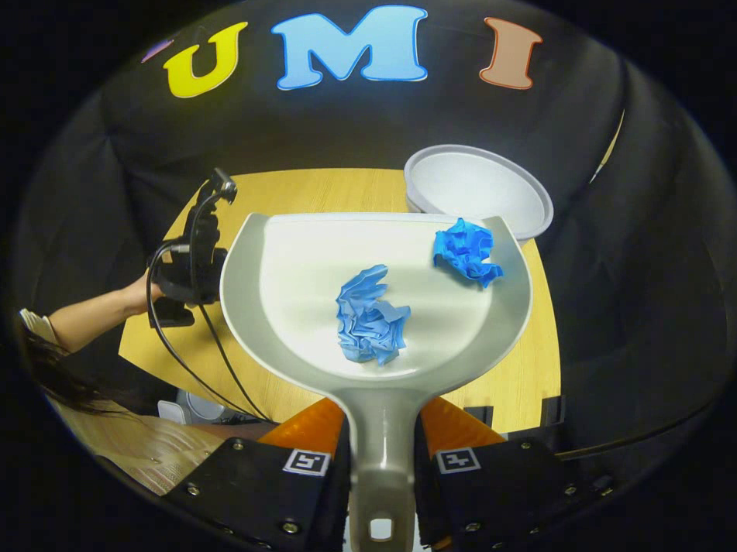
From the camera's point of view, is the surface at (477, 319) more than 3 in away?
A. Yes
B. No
A
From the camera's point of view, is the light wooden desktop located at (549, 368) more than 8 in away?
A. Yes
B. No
A
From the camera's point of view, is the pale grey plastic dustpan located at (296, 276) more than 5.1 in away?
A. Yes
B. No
A
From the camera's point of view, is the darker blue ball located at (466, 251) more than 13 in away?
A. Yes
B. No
B
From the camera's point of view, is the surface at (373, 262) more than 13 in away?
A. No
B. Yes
A
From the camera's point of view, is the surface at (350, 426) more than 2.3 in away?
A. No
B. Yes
B
